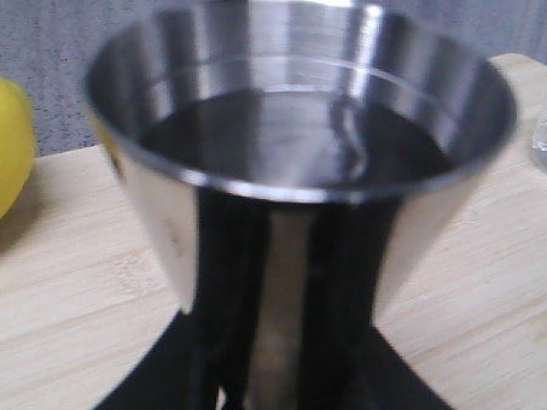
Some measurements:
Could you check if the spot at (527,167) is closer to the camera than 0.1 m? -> No
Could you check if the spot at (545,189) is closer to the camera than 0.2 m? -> No
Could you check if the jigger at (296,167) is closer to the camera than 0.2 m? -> Yes
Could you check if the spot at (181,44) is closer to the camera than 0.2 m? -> Yes
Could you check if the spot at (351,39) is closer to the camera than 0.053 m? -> No
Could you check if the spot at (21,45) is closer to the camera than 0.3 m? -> No
